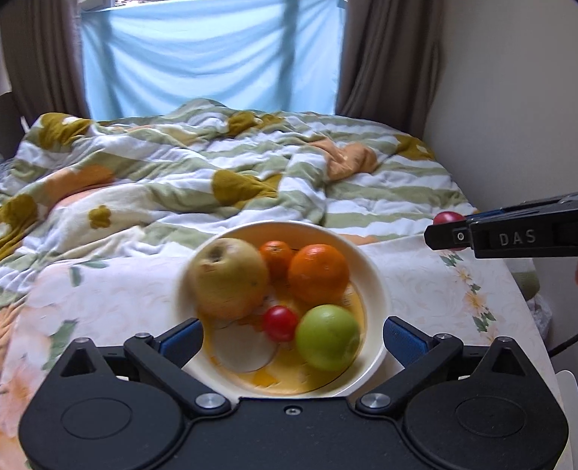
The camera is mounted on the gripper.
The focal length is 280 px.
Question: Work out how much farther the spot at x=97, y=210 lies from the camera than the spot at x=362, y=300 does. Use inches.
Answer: 11.9

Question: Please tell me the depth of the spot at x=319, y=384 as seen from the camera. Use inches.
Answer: 7.9

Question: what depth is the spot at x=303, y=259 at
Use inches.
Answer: 9.7

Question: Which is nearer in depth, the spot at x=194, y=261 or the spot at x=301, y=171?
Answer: spot at x=194, y=261

